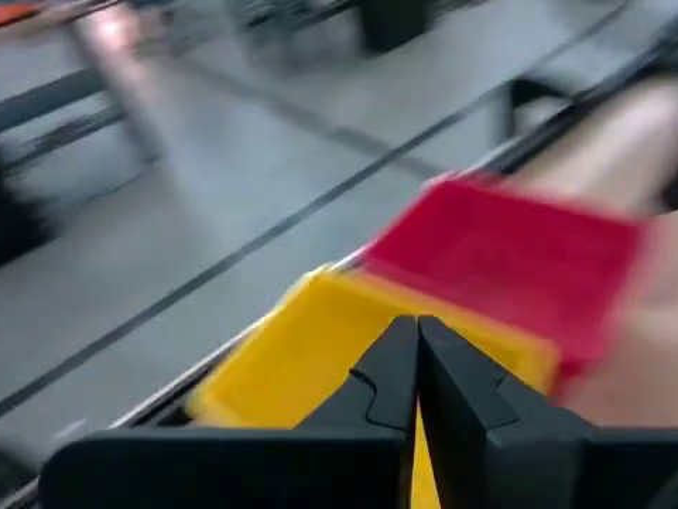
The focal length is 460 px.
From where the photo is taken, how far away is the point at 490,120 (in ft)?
7.380

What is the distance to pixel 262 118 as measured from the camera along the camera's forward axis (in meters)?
3.046

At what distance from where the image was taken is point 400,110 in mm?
2588

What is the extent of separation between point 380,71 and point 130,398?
8.177ft

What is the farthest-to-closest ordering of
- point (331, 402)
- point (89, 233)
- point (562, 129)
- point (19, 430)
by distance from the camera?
point (89, 233) > point (19, 430) > point (562, 129) > point (331, 402)

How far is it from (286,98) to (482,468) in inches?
131.06

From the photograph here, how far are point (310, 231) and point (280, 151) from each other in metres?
0.810

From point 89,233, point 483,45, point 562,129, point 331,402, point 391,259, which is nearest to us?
point 331,402

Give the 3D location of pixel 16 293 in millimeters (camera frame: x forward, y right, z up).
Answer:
(2250, -1493, -182)

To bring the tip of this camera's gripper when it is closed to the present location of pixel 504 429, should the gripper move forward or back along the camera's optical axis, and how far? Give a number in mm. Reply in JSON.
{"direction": "back", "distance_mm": 53}

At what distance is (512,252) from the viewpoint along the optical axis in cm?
33.7

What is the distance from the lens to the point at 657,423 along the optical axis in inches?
9.32

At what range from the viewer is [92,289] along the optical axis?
212.0 cm

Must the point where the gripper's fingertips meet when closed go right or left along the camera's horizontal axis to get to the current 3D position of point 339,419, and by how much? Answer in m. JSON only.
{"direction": "left", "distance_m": 0.020}

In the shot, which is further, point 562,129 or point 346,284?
point 562,129

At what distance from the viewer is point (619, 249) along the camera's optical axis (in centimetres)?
27.9

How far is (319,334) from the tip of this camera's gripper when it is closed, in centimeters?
19.5

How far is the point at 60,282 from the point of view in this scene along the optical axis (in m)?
2.228

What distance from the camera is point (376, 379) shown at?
7.1cm

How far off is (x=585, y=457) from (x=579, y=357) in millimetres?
261

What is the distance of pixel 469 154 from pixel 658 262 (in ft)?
6.168

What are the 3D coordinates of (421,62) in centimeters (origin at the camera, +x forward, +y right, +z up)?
(301.4, 55.5, 127.6)

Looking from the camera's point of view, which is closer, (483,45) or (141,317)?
(141,317)

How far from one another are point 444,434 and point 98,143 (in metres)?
3.532

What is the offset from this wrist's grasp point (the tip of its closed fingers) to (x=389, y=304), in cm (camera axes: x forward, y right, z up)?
(16.8, 1.1, -1.0)

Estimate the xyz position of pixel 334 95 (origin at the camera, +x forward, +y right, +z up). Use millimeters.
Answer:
(3007, -26, 1037)

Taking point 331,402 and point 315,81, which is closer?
point 331,402
